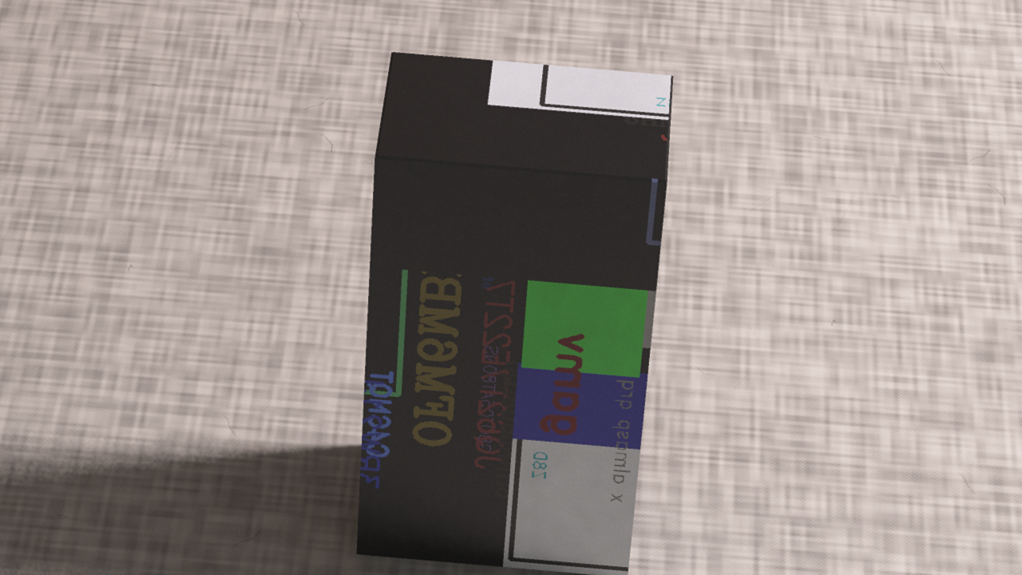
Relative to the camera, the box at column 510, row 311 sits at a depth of 1.3 meters.
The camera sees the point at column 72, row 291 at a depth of 1.5 meters.
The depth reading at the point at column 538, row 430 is 1.3 meters.
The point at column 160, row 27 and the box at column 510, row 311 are 0.4 meters apart.
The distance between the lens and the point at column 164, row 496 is 1.4 meters.
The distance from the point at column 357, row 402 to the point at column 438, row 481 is 0.1 meters.
